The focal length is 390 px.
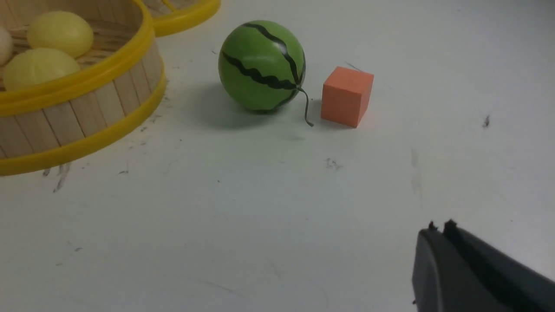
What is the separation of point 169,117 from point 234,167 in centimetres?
9.3

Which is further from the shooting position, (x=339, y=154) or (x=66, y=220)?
(x=339, y=154)

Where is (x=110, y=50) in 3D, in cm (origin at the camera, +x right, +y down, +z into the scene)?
(-17.4, -11.2, 39.3)

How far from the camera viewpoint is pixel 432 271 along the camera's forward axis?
0.090 meters

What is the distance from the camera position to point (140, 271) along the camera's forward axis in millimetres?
252

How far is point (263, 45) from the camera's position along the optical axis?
1.033 feet

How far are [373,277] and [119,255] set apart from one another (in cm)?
16.5

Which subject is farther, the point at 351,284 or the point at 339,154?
the point at 339,154

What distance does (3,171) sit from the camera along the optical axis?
31.0 cm

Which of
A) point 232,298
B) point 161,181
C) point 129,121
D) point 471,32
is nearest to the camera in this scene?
point 232,298

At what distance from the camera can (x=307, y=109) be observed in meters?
0.367

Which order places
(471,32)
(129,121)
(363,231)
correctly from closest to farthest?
(363,231), (129,121), (471,32)

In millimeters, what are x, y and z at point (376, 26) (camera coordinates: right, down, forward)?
(110, -167, 481)

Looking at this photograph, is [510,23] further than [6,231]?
Yes

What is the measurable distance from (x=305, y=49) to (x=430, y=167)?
0.210m

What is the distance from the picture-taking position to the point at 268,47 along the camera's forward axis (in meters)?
0.315

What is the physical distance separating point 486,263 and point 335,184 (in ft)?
0.690

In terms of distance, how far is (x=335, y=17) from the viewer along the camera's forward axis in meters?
0.501

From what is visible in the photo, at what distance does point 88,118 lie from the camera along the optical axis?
0.311 m

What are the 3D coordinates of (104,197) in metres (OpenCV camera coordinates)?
(-0.136, 0.026, 0.297)

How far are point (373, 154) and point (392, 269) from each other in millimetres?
105

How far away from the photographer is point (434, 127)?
344 millimetres

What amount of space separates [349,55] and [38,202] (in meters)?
0.326
